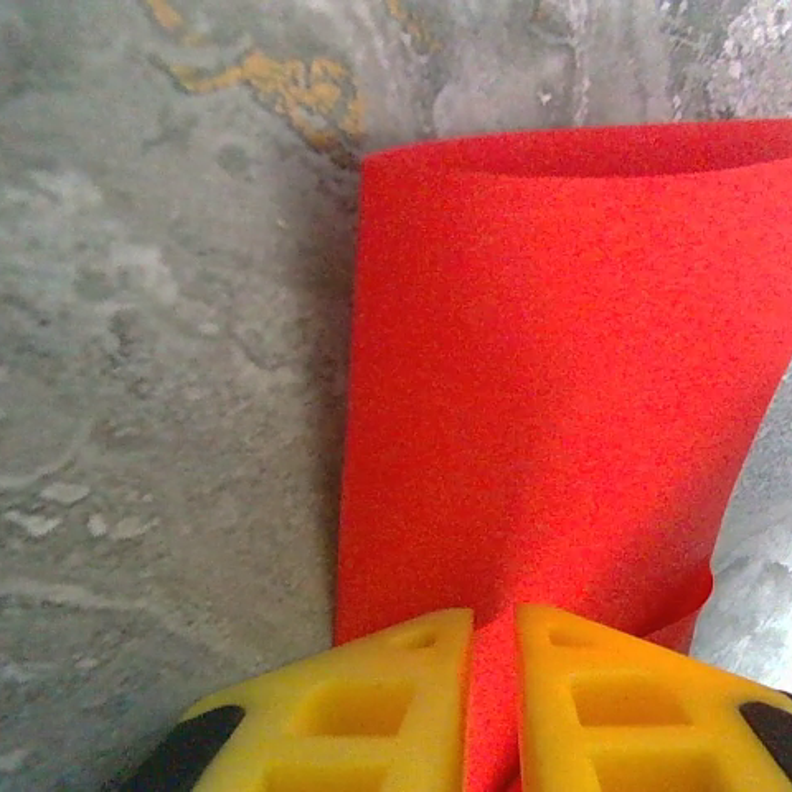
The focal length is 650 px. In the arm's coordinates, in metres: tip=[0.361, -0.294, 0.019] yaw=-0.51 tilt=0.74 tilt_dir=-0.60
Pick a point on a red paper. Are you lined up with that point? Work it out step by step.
Red paper: at (586, 304)
Spot straight below the gripper: (478, 633)
Offset right in the picture ≈ 0.014 m
Offset up in the picture ≈ 0.049 m
Picture right, in the arm's axes = (cos(yaw), sin(yaw)) = (cos(-0.51), sin(-0.51)) = (0.873, -0.488)
Picture up, in the arm's axes = (-sin(yaw), cos(yaw)) = (0.488, 0.873)
Move = offset right * picture right + offset up * picture up = 0.014 * (0.873, -0.488) + 0.049 * (0.488, 0.873) = (0.036, 0.036) m
New position = tip + move = (0.361, -0.294) + (0.036, 0.036) = (0.397, -0.258) m
Length of the move = sqrt(0.036^2 + 0.036^2) = 0.051 m
Lined up (within 0.02 m)? 0.051 >= 0.02, so no
